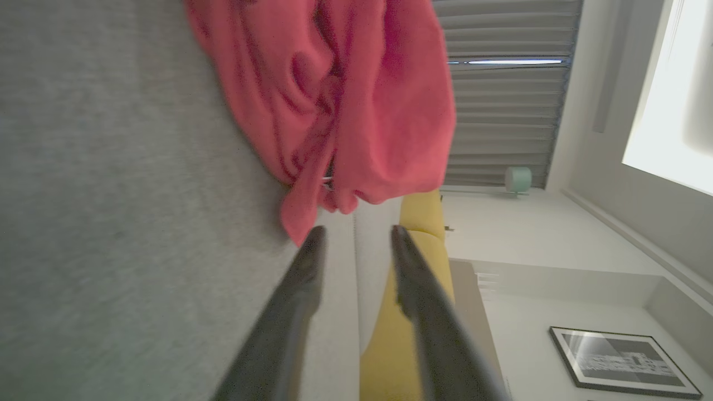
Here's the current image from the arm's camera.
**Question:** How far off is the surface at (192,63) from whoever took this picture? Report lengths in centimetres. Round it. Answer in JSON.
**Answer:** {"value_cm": 12}

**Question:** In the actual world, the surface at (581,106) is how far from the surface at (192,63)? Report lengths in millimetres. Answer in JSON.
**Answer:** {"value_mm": 4015}

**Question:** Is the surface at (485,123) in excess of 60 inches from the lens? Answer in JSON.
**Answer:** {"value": true}

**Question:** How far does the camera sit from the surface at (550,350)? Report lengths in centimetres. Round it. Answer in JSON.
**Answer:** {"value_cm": 157}

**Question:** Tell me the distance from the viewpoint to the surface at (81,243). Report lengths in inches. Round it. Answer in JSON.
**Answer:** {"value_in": 3}

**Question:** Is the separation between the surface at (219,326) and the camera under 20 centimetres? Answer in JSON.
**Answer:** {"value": true}

